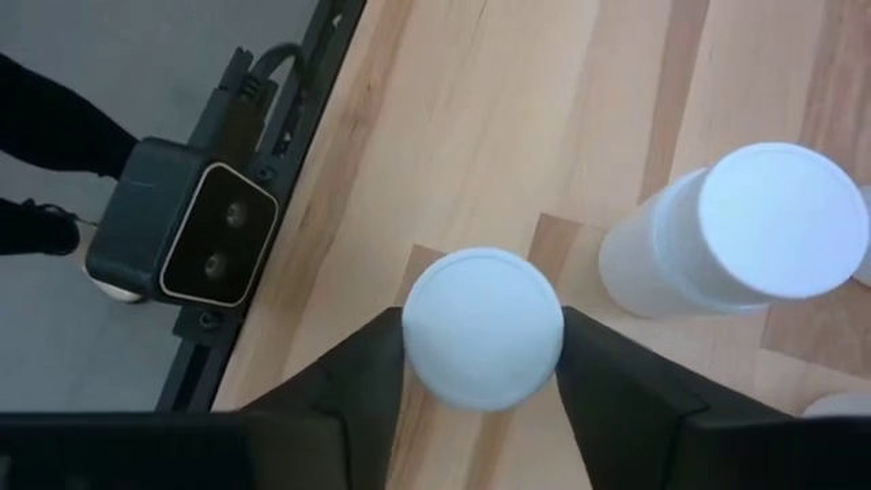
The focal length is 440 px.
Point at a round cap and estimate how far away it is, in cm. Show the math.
Position in the image: (482, 312)
Edge pixels: (483, 248), (483, 410)
Span in pixels = 410 - 248 = 162 px
Physical span ≈ 3.5 cm
Depth = focal length * physical span / span in pixels = 440 * 3.5 / 162 = 9.5 cm
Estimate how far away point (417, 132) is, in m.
0.181
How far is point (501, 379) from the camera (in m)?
0.094
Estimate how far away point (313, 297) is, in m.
0.170
